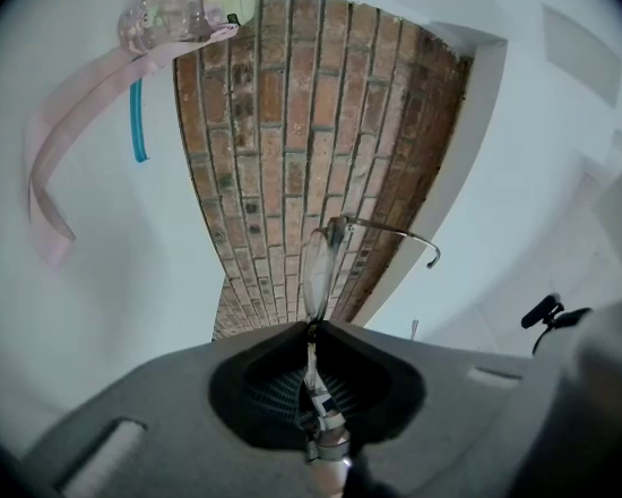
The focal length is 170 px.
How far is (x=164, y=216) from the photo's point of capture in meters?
0.283

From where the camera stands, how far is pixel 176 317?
32.2 centimetres

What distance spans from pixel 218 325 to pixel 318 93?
1.302 meters

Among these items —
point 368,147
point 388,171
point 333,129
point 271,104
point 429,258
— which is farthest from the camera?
point 429,258

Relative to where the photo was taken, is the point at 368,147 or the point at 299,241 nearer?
the point at 368,147

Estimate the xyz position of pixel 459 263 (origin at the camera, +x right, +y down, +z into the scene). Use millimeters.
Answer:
(617, 65, 571)

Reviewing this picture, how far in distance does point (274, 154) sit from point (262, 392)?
424 mm

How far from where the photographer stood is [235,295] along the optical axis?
30.73 inches

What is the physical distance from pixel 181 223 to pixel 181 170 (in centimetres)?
12.4

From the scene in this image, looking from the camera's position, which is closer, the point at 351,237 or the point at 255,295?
the point at 351,237

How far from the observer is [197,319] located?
0.412 m

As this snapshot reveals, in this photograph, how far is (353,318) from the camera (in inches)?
47.32

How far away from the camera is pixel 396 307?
31.03 inches

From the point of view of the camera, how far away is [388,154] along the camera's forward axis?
401 mm

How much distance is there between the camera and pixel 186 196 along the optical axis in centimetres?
35.1

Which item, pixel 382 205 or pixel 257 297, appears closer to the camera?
pixel 382 205

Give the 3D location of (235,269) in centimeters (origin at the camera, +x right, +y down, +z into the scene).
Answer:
(-29.9, 8.5, 64.4)

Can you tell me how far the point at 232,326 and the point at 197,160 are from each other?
3.530 feet

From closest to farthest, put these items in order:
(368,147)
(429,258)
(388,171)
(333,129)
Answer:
1. (333,129)
2. (368,147)
3. (388,171)
4. (429,258)

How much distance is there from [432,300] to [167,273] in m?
1.101

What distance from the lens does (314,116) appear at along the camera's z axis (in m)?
0.317

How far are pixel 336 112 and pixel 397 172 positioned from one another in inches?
9.88

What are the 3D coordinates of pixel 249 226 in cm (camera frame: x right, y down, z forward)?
(-19.1, -6.7, 50.6)
